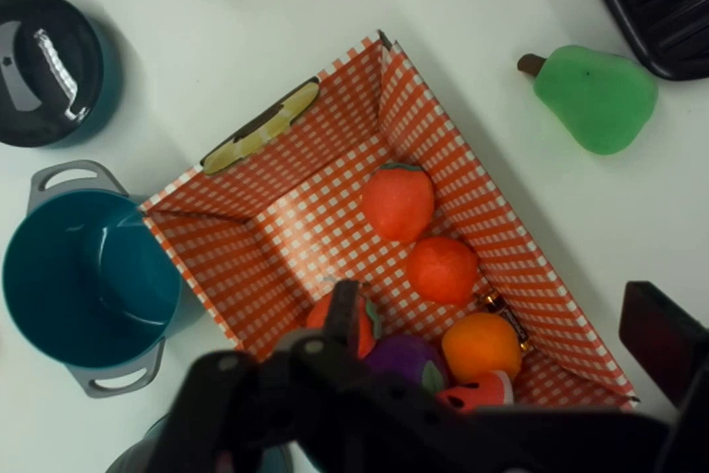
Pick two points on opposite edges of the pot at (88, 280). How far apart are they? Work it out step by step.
True span ~ 14.3 cm
Opposite edges: (31, 186), (147, 384)
Span in the image = sqrt((147 - 31)**2 + (384 - 186)**2) = 229 px
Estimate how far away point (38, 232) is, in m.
0.317
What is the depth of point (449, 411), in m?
0.088
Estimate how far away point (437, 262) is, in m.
0.323
